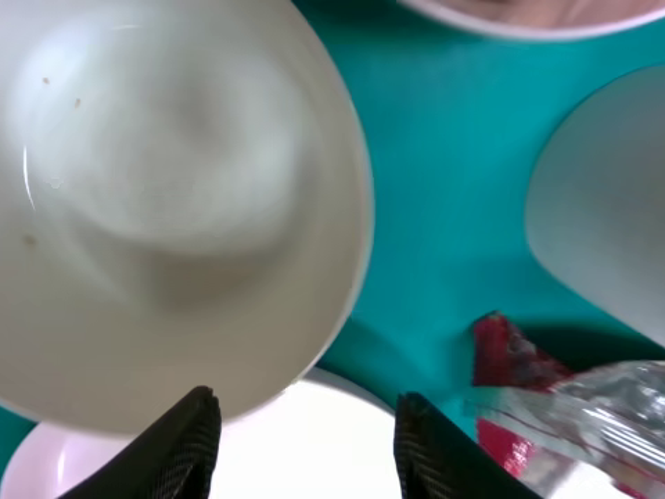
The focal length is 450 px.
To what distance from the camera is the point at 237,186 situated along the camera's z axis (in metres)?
0.137

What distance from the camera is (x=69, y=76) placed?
0.121 metres

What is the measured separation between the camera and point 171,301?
0.474 ft

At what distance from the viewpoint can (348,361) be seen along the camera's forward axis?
17.1cm

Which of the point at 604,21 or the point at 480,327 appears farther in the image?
the point at 480,327

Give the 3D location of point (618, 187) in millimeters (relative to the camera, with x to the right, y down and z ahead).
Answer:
(71, -15, 115)

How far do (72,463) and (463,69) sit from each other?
20.4cm

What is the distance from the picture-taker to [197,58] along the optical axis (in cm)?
12.2

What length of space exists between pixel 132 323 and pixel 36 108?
0.225ft

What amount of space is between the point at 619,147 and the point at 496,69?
40 mm

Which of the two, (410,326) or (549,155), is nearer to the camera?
(549,155)

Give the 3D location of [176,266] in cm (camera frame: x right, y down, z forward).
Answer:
(-5.1, 0.6, 14.5)

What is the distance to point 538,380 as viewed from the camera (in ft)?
0.470

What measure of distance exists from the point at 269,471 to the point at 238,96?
0.152m

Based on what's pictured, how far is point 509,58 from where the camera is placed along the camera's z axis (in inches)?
5.21

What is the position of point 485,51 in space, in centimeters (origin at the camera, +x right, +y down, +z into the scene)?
(4.4, -5.7, 13.1)

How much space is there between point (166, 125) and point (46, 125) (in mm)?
34

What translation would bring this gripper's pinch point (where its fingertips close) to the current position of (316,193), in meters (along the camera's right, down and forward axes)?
(0.001, -0.051, 0.038)

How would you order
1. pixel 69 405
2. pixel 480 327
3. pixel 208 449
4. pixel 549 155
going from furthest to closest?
pixel 480 327, pixel 549 155, pixel 69 405, pixel 208 449

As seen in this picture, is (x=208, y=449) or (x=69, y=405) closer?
(x=208, y=449)

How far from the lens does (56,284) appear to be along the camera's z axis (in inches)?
5.24

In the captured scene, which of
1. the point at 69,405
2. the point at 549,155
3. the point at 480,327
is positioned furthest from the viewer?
the point at 480,327

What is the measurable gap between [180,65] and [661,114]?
0.127 m

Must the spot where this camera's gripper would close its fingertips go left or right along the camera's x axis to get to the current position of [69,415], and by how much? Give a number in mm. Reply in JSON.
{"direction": "left", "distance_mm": 66}

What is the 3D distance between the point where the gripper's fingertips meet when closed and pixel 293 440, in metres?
0.099

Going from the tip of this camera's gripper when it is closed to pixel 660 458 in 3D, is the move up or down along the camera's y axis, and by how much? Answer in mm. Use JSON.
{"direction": "down", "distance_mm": 25}

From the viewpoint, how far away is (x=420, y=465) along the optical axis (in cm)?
7.8
